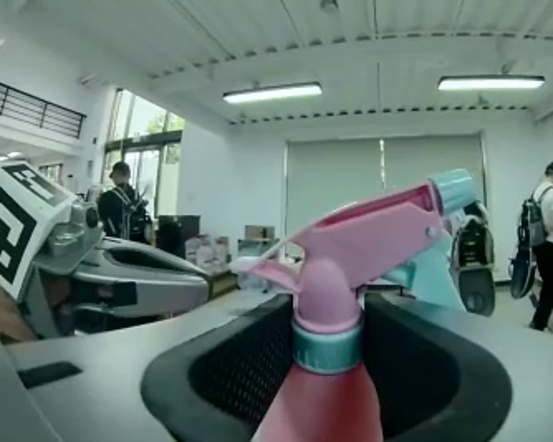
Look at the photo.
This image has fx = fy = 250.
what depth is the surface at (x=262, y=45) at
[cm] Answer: ~212.2 cm
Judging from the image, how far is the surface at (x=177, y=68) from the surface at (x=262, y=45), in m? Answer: ~1.163 m
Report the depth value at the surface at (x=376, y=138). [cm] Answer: ~367.0 cm
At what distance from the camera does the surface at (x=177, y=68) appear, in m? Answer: ~2.635 m
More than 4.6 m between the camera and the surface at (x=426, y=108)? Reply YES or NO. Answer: NO
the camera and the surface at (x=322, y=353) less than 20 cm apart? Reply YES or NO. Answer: YES
